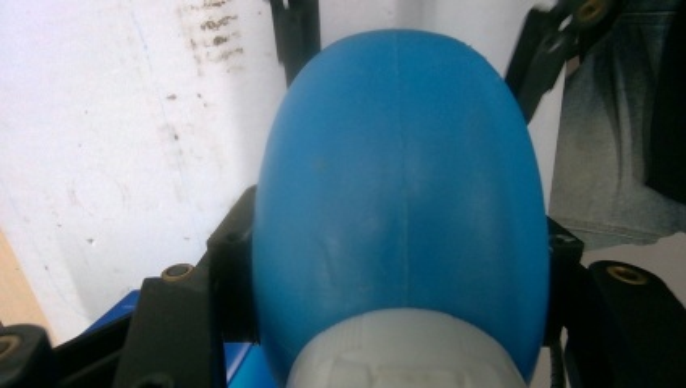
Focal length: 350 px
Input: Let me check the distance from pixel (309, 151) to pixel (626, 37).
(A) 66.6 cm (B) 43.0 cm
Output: (B)
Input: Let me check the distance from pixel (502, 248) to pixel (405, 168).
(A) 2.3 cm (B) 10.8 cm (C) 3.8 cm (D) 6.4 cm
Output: (A)
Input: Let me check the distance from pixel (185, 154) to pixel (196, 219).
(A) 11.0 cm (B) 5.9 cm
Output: (B)
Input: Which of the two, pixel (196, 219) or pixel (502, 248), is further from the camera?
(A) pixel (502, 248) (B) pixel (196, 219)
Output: (B)
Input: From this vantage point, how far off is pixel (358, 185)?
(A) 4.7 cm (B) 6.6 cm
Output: (B)
